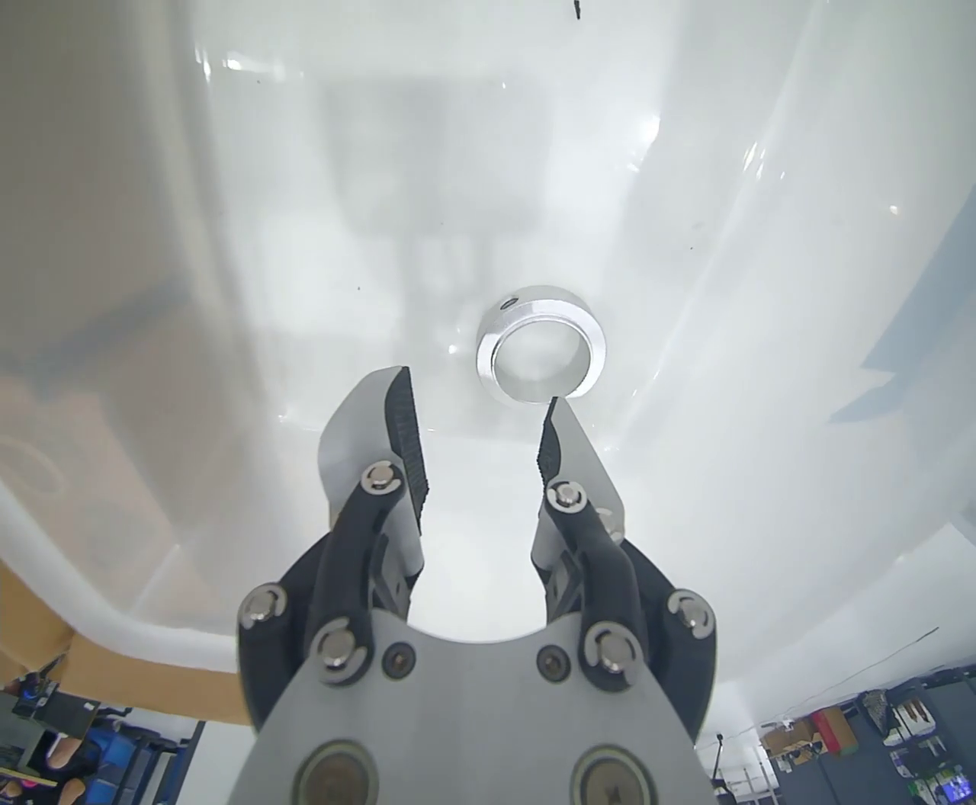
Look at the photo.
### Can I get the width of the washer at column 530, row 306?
5 centimetres

